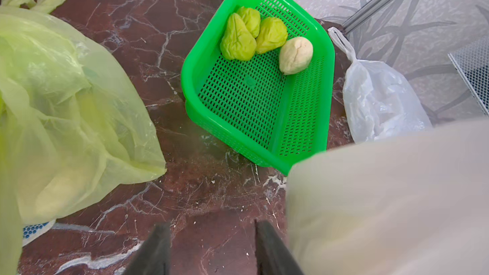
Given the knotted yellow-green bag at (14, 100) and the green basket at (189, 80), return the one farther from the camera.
green basket
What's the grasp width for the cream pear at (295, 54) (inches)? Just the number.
2.9
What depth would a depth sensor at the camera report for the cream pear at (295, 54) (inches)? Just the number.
20.2
